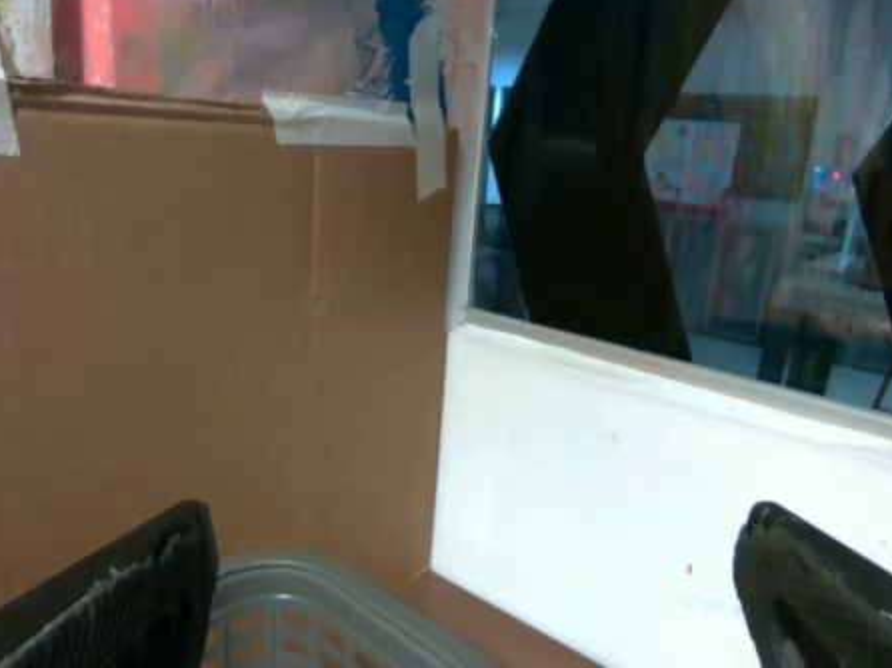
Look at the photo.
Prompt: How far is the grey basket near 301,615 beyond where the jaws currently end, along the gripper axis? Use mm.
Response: 257 millimetres

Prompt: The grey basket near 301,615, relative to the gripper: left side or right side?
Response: left

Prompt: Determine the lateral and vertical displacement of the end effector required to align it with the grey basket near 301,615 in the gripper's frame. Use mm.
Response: left by 126 millimetres and down by 341 millimetres

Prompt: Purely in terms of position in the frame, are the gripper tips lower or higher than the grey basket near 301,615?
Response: higher

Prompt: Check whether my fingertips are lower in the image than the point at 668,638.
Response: no

